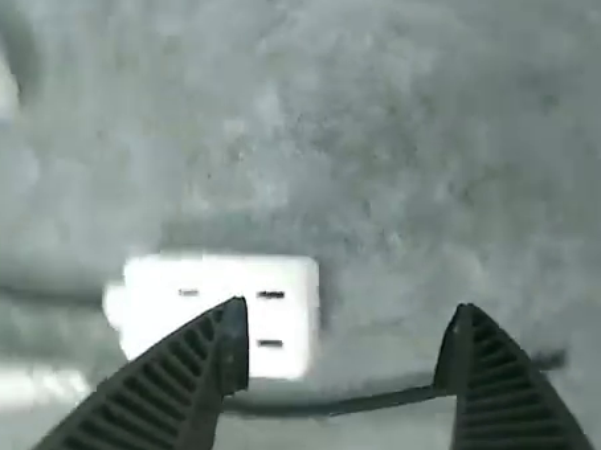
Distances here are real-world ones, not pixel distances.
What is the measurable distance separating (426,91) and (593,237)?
58 millimetres

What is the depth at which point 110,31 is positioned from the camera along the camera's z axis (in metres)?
0.168

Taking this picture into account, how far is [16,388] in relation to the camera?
0.171m

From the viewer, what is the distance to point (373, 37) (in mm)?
162

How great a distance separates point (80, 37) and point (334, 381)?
12.1 cm

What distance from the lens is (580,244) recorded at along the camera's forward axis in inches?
6.36

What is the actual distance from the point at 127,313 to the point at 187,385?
0.198 feet

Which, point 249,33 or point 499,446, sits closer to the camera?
point 499,446

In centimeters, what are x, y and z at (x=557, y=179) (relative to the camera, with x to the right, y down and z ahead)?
(6.8, -1.2, 16.1)

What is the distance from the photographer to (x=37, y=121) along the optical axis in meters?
0.171

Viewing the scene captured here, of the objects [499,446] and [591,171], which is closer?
[499,446]

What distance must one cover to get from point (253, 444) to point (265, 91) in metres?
0.100

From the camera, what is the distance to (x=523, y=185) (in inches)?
6.37

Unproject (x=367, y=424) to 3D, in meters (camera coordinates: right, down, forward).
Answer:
(0.019, 0.056, 0.170)

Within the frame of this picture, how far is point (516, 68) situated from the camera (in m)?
0.160

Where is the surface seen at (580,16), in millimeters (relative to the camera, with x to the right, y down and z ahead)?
(72, -54, 158)

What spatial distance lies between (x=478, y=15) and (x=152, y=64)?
0.089 metres

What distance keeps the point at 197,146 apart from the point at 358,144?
0.045 metres

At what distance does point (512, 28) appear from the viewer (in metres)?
0.159

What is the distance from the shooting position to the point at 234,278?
148 millimetres
